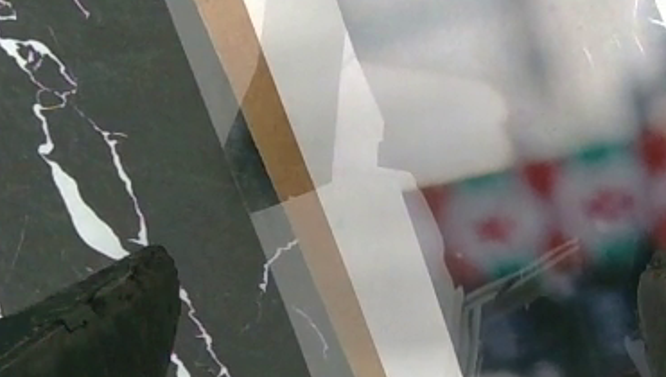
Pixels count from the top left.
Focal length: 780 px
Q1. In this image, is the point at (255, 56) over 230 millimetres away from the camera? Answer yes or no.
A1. No

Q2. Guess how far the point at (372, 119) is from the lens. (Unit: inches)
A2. 5.8 inches

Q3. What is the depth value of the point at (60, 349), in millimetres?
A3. 106 millimetres

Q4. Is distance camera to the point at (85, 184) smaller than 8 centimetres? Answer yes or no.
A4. No

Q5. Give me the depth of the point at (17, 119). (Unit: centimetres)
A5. 17.2 centimetres

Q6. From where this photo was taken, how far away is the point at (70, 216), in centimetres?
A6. 18.2 centimetres

